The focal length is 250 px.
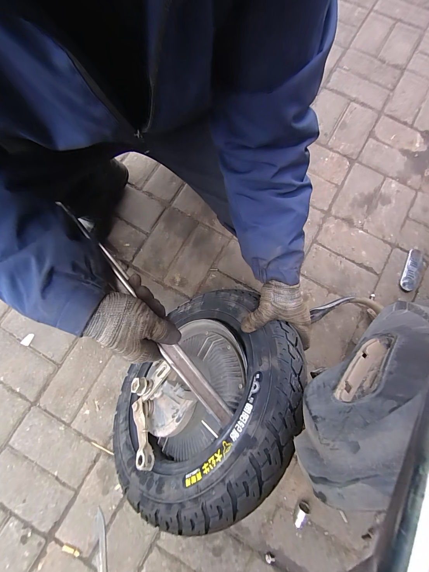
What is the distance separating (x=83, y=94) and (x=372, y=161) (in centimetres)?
84.4

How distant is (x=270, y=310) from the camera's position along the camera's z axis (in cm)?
36.8

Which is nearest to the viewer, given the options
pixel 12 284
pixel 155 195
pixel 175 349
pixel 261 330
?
pixel 12 284

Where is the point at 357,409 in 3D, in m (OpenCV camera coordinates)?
(0.112, 0.097, 0.195)

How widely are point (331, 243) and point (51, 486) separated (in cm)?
90.1

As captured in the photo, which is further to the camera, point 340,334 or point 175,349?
point 340,334

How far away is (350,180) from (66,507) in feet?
3.60

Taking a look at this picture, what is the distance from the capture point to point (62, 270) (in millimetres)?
248

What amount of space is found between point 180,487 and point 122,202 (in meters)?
0.67

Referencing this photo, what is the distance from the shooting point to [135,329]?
0.27 meters

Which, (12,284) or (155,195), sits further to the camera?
(155,195)

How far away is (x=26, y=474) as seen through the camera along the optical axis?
0.57 metres

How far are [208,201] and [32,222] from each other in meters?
0.30

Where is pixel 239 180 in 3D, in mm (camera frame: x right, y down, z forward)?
(34, -140, 333)

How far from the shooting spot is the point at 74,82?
0.500 ft

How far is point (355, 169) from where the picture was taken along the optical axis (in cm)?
73.8

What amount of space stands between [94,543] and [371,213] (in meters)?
1.05

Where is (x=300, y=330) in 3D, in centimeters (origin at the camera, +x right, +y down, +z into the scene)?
(13.3, 6.9, 38.7)

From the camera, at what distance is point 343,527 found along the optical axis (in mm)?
549

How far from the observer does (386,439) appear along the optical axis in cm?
16.8

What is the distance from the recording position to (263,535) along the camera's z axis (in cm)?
54.7

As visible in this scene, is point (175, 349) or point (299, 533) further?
point (299, 533)

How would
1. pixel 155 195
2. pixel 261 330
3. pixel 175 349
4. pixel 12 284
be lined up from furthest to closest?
1. pixel 155 195
2. pixel 261 330
3. pixel 175 349
4. pixel 12 284
